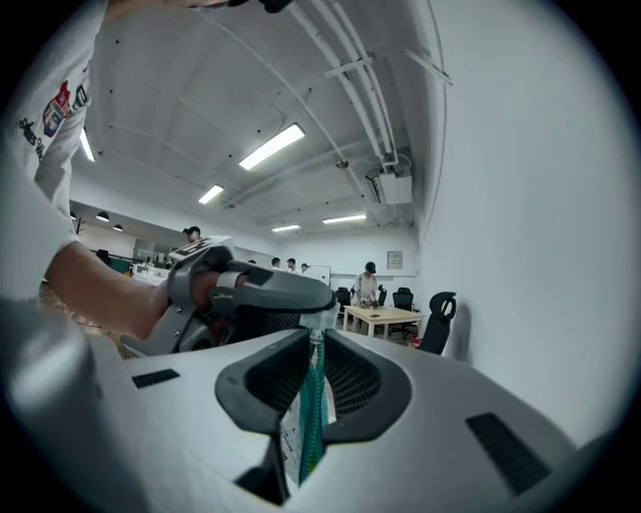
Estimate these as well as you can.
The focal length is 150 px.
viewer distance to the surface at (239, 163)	79.8 inches
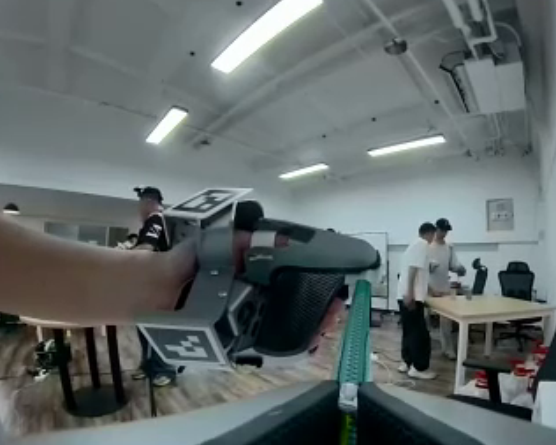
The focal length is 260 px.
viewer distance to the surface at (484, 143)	140.2 inches
